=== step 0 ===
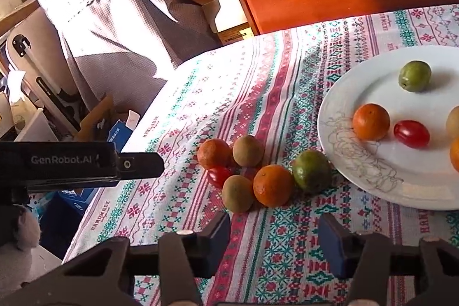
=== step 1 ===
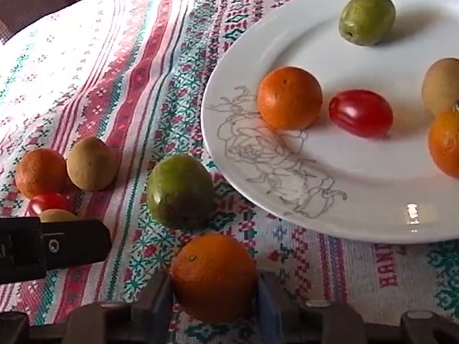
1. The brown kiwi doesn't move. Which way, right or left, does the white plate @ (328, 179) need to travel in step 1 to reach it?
right
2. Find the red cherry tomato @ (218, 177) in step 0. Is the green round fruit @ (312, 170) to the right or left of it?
right
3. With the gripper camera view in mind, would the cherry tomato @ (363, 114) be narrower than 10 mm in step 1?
no
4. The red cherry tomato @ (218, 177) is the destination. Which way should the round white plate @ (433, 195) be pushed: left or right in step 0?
left
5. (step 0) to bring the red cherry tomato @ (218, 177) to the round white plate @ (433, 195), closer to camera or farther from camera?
closer
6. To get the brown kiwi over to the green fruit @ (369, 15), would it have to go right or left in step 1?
left
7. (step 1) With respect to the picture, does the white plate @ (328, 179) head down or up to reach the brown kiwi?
up
